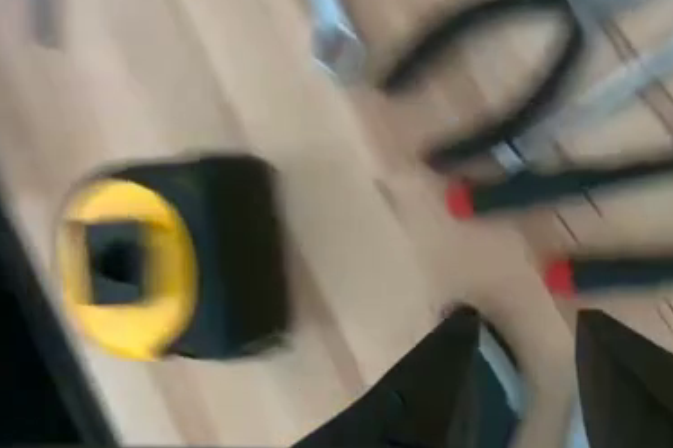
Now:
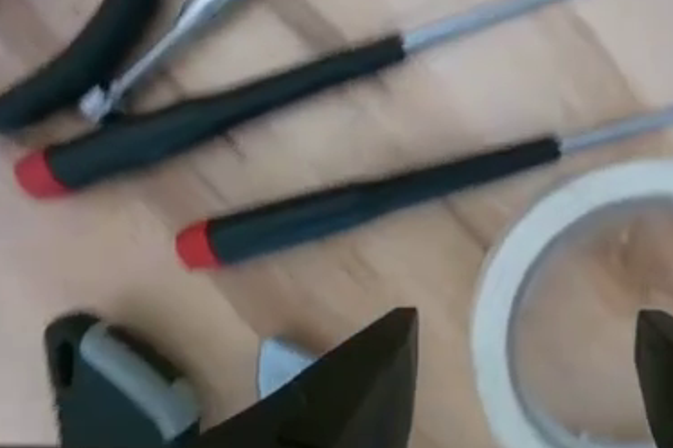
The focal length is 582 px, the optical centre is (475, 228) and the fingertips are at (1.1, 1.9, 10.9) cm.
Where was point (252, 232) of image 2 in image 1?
[595, 273]
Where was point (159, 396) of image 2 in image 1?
[513, 383]
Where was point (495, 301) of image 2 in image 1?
out of view
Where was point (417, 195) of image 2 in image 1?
out of view
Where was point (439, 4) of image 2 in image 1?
out of view
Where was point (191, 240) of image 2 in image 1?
[554, 270]
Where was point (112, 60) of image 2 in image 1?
[517, 122]
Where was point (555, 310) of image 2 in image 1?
out of view
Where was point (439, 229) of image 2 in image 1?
out of view
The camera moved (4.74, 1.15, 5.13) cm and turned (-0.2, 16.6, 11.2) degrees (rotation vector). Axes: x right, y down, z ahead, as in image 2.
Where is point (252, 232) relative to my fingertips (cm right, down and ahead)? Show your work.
Match in image 1: (595, 273)
Lens distortion: small
Corrected for the turn = (595, 273) rotated by (0.2, -16.6, -11.2) degrees = (432, 263)
Disparity in x = 432 - 252 = 180 px
Pixels from centre = 432 - 475 = -43 px
Depth = (focal length × move right - pixels from centre × move ahead) / disparity = (582 × 4.74 - (-43) × 5.13) / 180 = (2758.68 - (-220.59)) / 180 = 2979.27 / 180 = 16.6 cm
Right of the camera = (x - centre x) × depth / focal length = (252 - 475) × 16.6 / 582 = -6.4 cm
Down from the camera = (y - centre y) × depth / focal length = (232 - 228) × 16.6 / 582 = 0.1 cm
From the fingertips = (right, down, depth) - fingertips = (-6.4, 0.1, 16.6) - (1.1, 1.9, 10.9) = (-7.5, -1.8, 5.7) cm
If I closed now, would that point be between the fingertips? no
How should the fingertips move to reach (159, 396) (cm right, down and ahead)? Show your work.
Match in image 1: (513, 383)
Lens distortion: small
Corrected for the turn = (513, 383) rotated by (0.2, -16.6, -11.2) degrees = (373, 389)
Disparity in x = 373 - 159 = 214 px
Pixels from centre = 373 - 475 = -102 px
Depth = (focal length × move right - pixels from centre × move ahead) / disparity = (582 × 4.74 - (-102) × 5.13) / 214 = (2758.68 - (-523.26)) / 214 = 3281.94 / 214 = 15.3 cm
Right of the camera = (x - centre x) × depth / focal length = (159 - 475) × 15.3 / 582 = -8.3 cm
Down from the camera = (y - centre y) × depth / focal length = (396 - 228) × 15.3 / 582 = 4.4 cm
From the fingertips = (right, down, depth) - fingertips = (-8.3, 4.4, 15.3) - (1.1, 1.9, 10.9) = (-9.4, 2.5, 4.4) cm
If I closed now, would that point be between the fingertips? no
